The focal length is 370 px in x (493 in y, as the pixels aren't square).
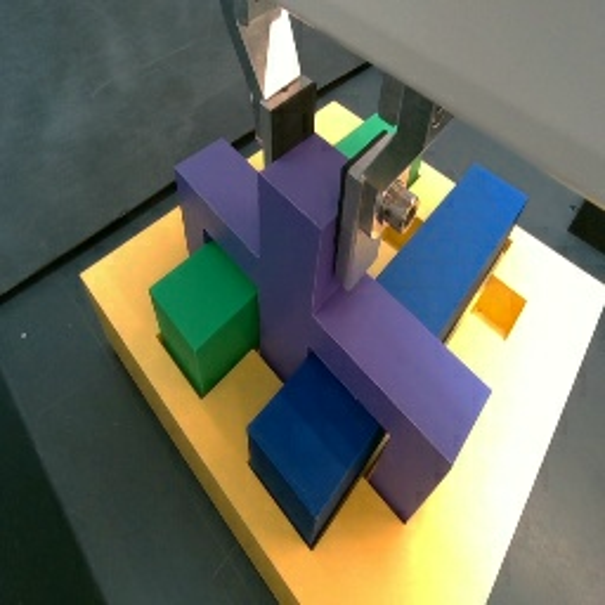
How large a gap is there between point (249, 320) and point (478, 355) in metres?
0.12

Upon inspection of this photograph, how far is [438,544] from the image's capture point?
0.496ft

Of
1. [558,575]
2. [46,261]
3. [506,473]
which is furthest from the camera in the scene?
[46,261]

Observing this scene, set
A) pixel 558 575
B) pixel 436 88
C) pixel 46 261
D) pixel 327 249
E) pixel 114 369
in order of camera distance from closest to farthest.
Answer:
1. pixel 436 88
2. pixel 327 249
3. pixel 558 575
4. pixel 114 369
5. pixel 46 261

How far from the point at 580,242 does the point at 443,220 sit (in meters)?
0.21

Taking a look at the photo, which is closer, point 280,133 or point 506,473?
point 280,133

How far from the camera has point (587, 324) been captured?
21.3 centimetres

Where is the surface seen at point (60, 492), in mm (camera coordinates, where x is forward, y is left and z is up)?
(205, 132, -79)

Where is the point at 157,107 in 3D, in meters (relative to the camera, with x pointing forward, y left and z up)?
(0.322, 0.121, 0.130)

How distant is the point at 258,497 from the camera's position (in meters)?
0.16

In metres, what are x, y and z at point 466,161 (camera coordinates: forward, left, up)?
(0.386, -0.180, 0.113)

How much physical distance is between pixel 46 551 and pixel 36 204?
19.2 centimetres

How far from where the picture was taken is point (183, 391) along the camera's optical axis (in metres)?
0.18

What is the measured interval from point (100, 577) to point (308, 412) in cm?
13.2

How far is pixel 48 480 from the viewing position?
0.678 ft

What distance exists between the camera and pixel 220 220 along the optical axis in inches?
6.72

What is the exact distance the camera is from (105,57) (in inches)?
11.71

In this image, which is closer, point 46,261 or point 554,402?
point 554,402

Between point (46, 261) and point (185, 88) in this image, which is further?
point (185, 88)

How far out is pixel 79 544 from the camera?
19.2 cm

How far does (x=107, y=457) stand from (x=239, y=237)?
13.4 centimetres

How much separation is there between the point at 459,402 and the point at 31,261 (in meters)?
0.29

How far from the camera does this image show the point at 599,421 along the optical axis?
24.4 centimetres
